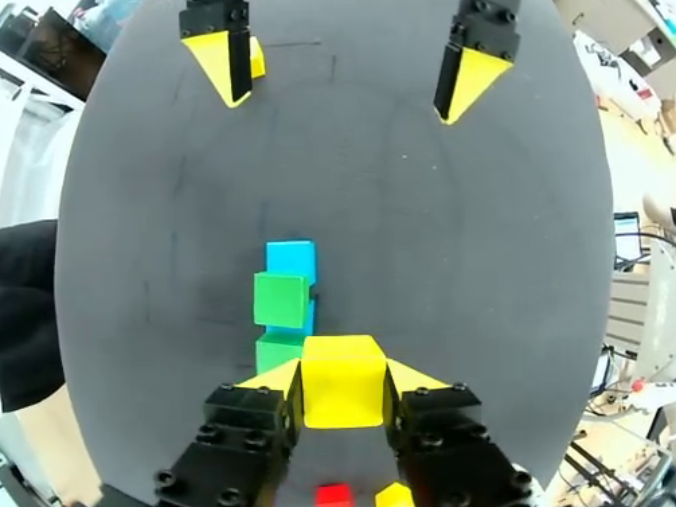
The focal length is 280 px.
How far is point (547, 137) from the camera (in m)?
0.219
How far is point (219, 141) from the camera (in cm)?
22.1
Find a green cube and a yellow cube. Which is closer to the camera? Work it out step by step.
Green cube: at (280, 293), depth ≈ 16.1 cm
Yellow cube: at (343, 365), depth ≈ 10.0 cm
Depths: 10.0 < 16.1
Closer to the camera: yellow cube
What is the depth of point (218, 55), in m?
0.086
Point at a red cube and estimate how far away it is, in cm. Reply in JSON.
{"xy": [327, 499], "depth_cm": 19.4}
